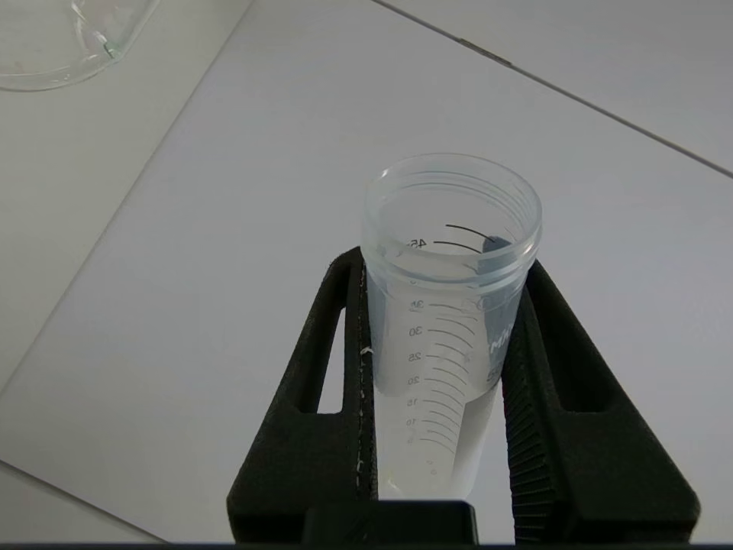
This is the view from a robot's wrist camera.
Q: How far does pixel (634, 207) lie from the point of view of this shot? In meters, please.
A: Approx. 0.364 m.
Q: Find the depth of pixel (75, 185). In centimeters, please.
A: Approx. 28.5 cm.
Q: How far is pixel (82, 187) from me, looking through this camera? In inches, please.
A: Approx. 11.5 in.
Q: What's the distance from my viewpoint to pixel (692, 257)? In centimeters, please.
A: Approx. 35.8 cm.
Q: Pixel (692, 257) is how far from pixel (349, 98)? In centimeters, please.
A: Approx. 28.1 cm.
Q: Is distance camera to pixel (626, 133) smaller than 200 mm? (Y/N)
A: N.
